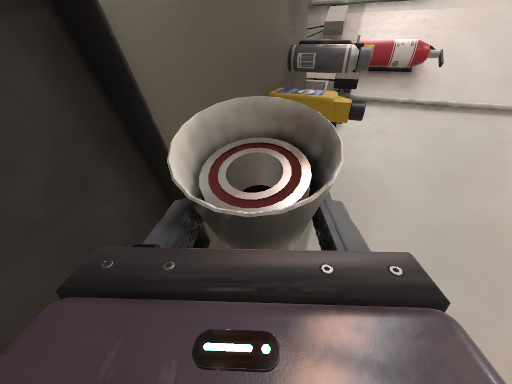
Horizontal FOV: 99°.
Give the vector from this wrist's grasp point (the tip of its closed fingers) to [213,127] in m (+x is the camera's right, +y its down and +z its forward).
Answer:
(-0.028, -0.039, -0.030)

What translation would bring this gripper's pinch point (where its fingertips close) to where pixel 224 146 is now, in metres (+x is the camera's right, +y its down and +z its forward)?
(-0.023, -0.030, -0.021)

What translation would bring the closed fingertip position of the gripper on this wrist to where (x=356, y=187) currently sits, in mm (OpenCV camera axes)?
(375, -17, 658)

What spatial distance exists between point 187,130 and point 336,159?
79 mm

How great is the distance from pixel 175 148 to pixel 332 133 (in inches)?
3.10

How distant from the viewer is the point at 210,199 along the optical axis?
0.114 meters

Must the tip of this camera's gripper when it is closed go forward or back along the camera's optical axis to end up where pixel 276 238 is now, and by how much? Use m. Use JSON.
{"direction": "back", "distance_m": 0.056}

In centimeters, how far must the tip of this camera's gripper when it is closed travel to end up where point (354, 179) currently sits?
77.4

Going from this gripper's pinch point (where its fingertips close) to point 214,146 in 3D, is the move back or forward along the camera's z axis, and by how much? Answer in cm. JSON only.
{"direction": "back", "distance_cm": 2.3}

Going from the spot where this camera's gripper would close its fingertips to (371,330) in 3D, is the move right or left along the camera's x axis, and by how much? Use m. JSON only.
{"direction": "right", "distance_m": 0.025}

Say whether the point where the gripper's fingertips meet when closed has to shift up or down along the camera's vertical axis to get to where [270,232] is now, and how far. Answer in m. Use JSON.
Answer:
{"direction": "down", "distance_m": 0.018}

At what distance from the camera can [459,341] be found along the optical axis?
49 millimetres

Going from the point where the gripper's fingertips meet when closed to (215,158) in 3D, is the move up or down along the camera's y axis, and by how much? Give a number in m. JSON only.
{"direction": "up", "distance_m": 0.021}

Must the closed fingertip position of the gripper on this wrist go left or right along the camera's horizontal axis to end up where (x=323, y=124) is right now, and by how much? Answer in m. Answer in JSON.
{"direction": "right", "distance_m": 0.034}

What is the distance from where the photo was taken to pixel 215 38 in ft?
0.936

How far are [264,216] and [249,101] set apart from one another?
0.081 m

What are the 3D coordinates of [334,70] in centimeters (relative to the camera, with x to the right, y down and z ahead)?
(20.5, -31.7, 57.2)

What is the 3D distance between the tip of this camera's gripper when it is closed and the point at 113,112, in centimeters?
13.3

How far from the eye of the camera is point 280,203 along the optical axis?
0.357 feet

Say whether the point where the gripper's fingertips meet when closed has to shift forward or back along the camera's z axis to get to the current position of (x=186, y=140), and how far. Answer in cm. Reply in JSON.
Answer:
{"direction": "back", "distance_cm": 4.5}
